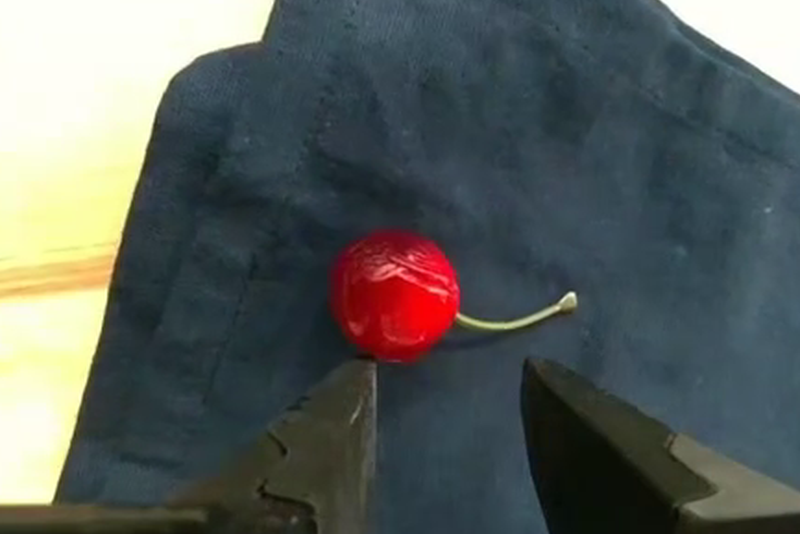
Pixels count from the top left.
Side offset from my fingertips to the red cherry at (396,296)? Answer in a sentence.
The side-to-side move that centers the gripper on the red cherry at (396,296) is 0.5 in to the left.

